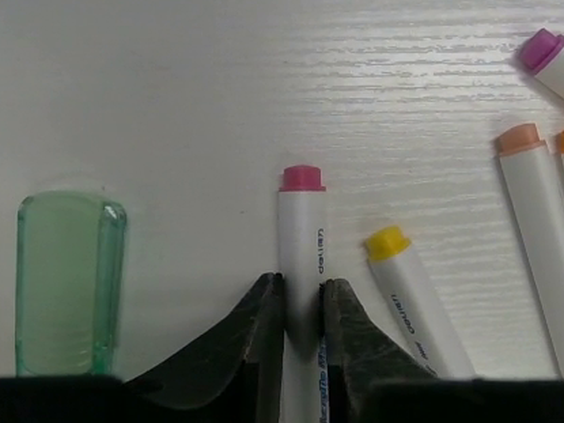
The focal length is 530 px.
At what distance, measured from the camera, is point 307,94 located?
150 mm

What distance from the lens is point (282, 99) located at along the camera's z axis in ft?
0.493

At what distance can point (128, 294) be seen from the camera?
0.504 ft

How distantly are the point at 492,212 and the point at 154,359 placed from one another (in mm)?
105

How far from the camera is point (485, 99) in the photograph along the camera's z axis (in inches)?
5.77

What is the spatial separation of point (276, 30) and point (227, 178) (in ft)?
0.143

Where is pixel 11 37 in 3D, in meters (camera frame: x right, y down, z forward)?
(-0.075, -0.048, 0.155)

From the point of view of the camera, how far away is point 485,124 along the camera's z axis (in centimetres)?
14.7

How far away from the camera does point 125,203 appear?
15.4 centimetres

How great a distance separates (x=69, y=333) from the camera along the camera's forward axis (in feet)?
0.473

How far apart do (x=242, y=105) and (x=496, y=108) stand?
0.235 feet

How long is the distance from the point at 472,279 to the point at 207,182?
3.14 inches

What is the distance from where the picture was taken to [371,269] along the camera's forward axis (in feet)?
0.490

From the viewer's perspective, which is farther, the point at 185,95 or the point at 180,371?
the point at 185,95

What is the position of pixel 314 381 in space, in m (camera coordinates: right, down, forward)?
(0.009, 0.046, 0.143)

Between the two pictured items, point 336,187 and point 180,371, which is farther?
point 336,187

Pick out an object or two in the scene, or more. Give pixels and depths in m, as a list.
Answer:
- pale orange-capped pen (547, 249): 0.141 m
- yellow-capped pen (411, 295): 0.143 m
- mint-green stub (71, 283): 0.144 m
- magenta-capped pen (302, 237): 0.145 m
